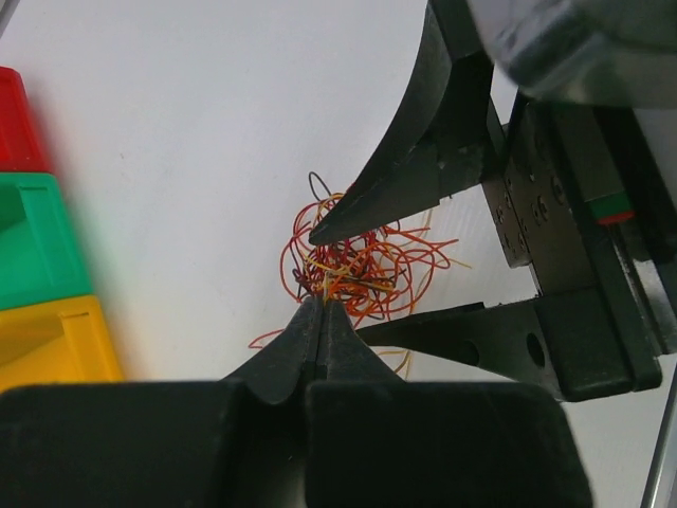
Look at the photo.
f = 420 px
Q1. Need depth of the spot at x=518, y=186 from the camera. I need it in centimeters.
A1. 12.2 centimeters

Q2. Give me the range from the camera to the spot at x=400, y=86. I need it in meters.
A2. 0.372 meters

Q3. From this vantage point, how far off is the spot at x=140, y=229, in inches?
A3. 14.9 inches

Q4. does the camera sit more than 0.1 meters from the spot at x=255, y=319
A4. yes

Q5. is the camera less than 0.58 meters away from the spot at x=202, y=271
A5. yes

